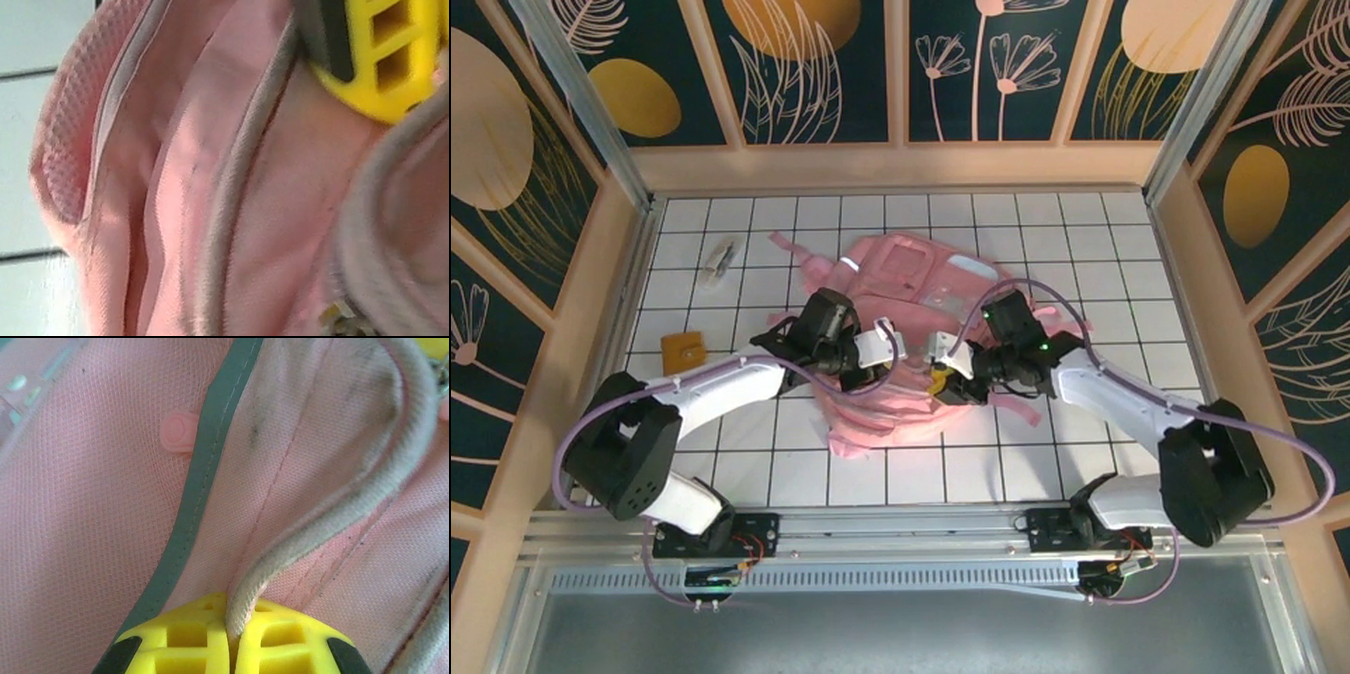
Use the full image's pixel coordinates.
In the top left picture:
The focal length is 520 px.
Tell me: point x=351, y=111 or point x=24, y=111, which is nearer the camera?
point x=351, y=111
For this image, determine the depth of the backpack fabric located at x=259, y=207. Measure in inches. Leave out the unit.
4.4
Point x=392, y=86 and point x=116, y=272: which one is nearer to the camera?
point x=392, y=86
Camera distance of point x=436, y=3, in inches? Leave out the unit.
4.3
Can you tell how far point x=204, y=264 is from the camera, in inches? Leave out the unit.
4.2
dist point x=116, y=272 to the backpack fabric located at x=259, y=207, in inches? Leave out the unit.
2.5
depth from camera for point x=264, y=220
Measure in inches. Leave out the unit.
4.3
